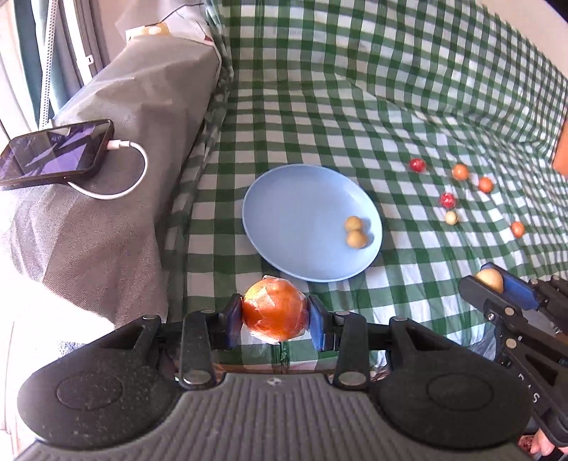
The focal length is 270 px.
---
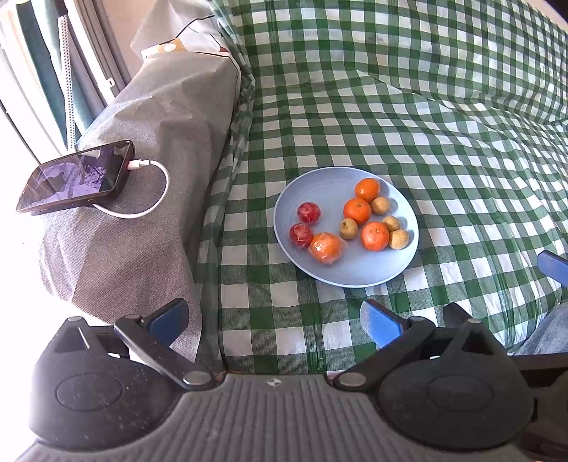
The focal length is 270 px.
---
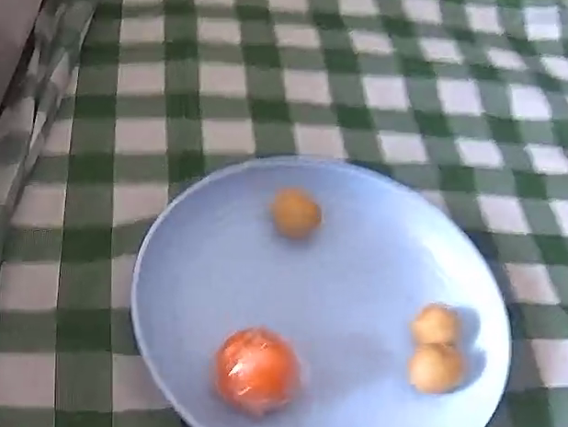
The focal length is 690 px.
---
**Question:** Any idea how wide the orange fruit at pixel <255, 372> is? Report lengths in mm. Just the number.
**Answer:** 40

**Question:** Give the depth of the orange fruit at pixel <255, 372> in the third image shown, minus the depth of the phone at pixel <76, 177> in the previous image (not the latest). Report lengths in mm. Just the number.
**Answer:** 94

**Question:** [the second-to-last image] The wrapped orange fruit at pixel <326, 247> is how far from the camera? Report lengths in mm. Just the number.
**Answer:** 301

